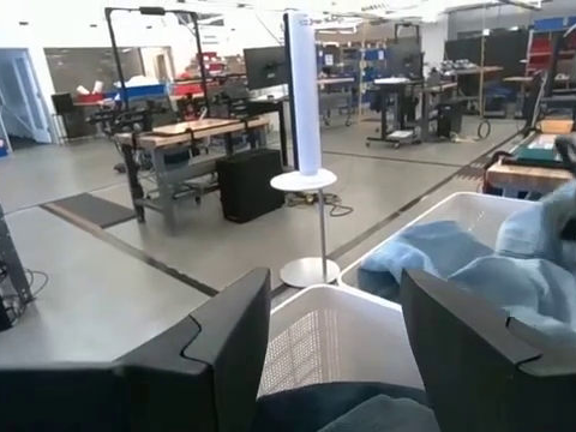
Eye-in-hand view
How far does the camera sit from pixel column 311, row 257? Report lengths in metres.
2.72 metres from the camera.
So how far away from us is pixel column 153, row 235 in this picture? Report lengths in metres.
3.35 metres from the camera.
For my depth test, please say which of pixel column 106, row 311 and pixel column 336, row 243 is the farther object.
Pixel column 336, row 243.
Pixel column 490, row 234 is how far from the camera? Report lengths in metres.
That's 0.61 metres.
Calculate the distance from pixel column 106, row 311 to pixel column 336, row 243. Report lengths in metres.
Roughly 1.54 metres in a straight line.
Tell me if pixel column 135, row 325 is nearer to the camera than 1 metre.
No.
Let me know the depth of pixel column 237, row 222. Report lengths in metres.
That's 3.45 metres.
